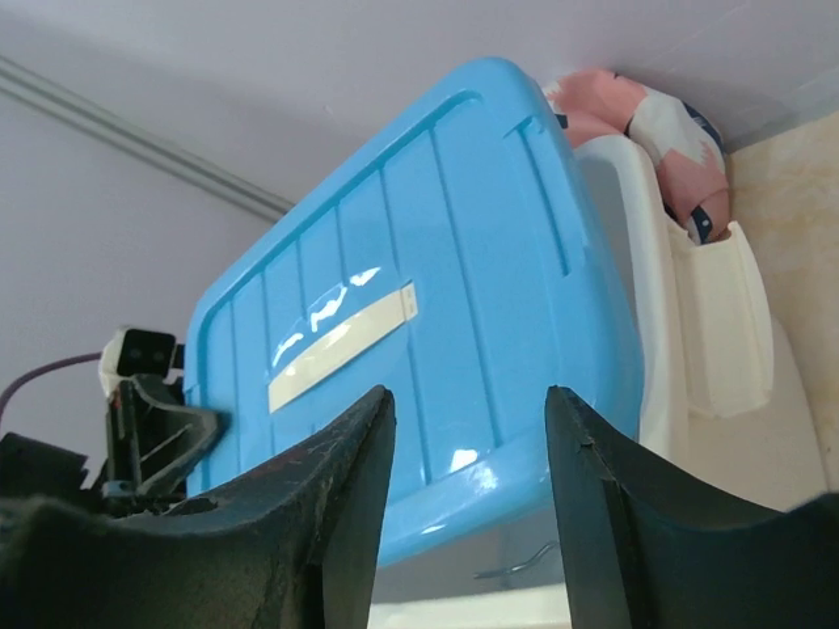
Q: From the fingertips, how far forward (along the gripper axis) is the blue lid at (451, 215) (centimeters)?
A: About 14.5 cm, forward only.
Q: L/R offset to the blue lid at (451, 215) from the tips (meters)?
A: Probably 0.014 m to the left.
